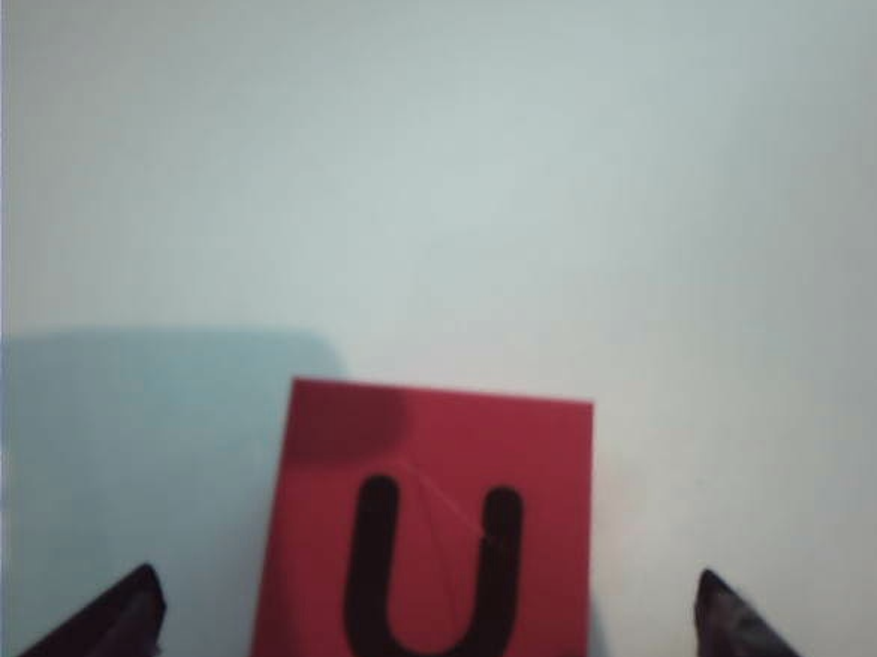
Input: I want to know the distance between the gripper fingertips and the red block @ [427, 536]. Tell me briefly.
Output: Looks like 0.4 inches.
